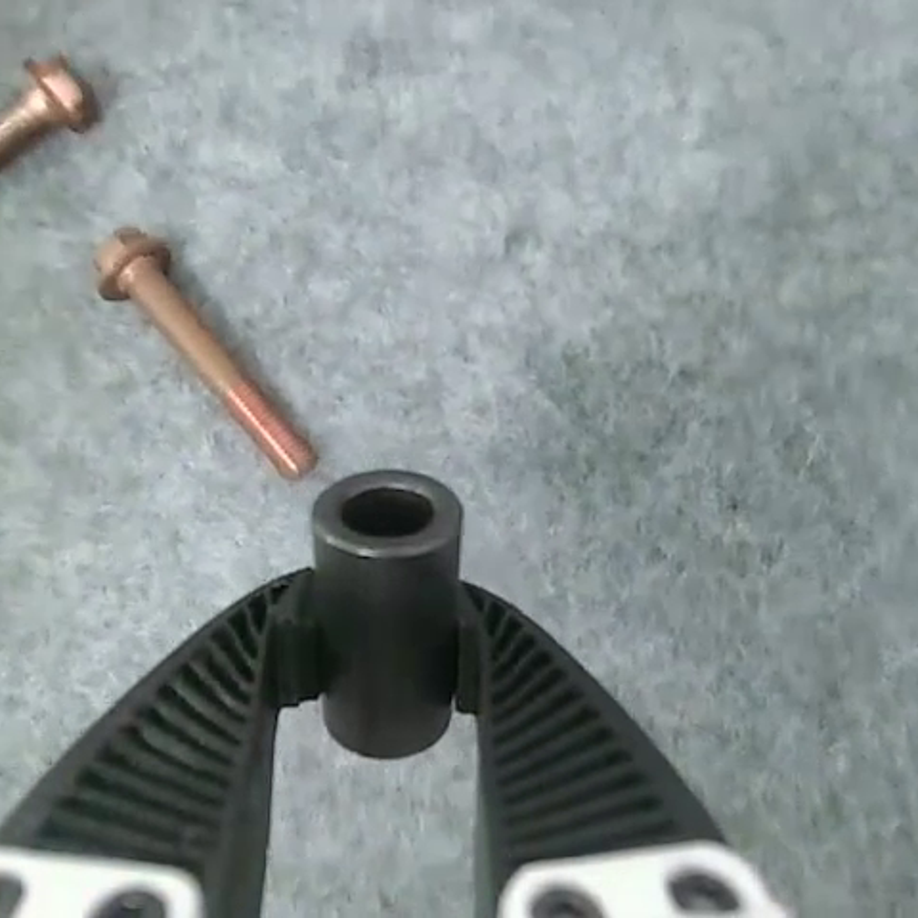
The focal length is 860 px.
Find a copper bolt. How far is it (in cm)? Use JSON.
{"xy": [132, 262], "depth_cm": 21.1}
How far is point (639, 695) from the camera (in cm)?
19.4
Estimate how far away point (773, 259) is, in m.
0.206
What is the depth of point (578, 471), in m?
0.203
